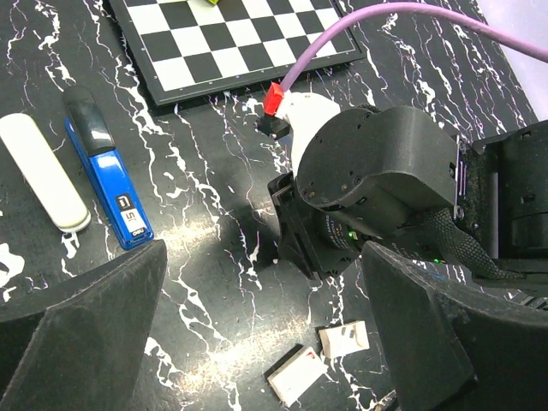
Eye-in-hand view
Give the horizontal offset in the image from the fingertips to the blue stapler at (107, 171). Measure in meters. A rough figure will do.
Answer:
left: 0.14 meters
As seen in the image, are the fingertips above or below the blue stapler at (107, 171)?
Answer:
below
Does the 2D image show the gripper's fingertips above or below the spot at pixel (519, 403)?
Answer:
above
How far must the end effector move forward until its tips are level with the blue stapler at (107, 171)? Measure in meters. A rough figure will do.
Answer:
0.13 meters
